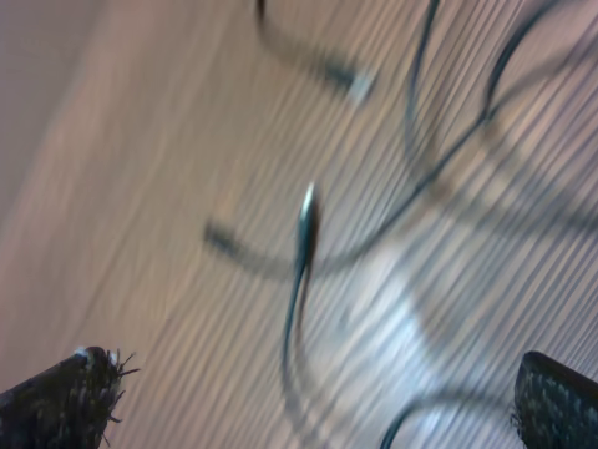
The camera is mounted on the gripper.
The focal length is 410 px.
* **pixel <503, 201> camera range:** 22.2cm.
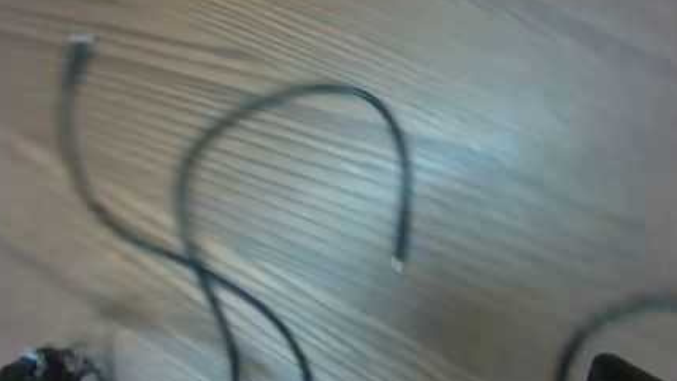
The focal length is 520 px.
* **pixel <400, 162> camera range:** 31.7cm.
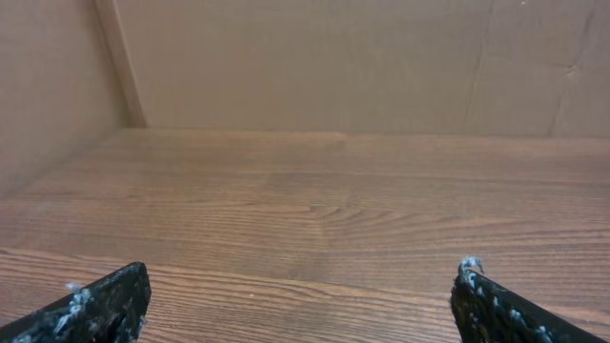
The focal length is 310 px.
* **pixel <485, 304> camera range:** 7.9cm.
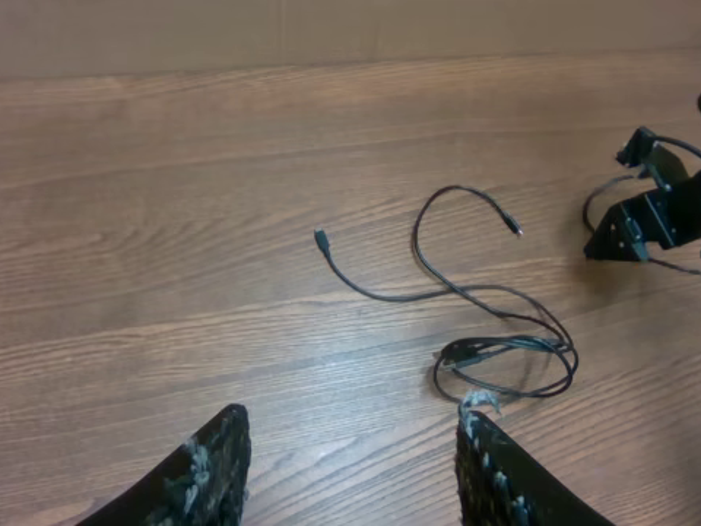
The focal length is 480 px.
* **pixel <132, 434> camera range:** 46.8cm.
